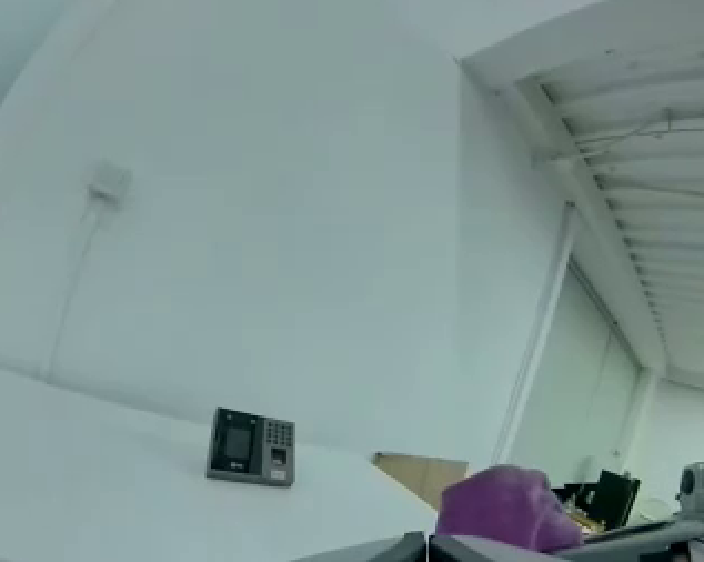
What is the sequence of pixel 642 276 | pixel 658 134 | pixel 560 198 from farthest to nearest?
1. pixel 642 276
2. pixel 560 198
3. pixel 658 134

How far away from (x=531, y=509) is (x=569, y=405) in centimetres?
310.5

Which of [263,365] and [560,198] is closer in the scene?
[263,365]

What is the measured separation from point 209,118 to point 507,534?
105.8cm

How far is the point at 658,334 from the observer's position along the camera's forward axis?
3.242m

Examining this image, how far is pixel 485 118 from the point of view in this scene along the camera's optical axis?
1.483 m

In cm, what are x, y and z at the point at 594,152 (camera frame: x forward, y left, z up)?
(160.6, -127.9, 80.5)

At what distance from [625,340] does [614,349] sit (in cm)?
48.9

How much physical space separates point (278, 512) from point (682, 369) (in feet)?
19.908

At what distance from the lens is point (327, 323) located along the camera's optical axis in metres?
1.066

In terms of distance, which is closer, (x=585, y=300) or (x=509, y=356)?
(x=509, y=356)

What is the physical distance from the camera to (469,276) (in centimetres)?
143.3

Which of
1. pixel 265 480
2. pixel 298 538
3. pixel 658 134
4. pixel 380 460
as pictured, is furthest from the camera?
pixel 658 134

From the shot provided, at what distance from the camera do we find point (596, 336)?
2.708 metres

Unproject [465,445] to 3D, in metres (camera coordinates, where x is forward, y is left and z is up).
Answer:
(1.444, -0.550, -0.800)

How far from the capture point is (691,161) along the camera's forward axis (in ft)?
4.309

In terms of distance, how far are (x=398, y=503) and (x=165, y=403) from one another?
640 millimetres

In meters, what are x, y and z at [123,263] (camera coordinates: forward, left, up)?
(0.782, 0.549, 0.068)

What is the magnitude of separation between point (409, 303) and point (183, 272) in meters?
0.760

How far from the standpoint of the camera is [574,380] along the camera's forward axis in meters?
2.471

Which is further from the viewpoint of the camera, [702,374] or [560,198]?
[702,374]

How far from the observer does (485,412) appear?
153.4 cm

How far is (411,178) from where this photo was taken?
1.252 metres
